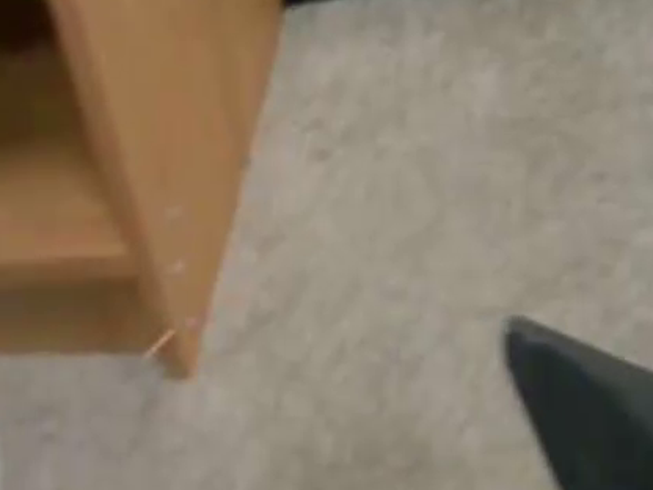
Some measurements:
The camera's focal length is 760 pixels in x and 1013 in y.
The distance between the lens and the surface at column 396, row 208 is 50.2cm.
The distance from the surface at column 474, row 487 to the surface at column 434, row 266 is 11.9cm.
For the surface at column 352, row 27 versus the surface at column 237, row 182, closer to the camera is the surface at column 237, row 182.
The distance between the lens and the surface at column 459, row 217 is 49.0cm.
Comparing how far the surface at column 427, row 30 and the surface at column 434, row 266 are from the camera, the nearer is the surface at column 434, row 266.
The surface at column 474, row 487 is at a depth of 37.8cm.
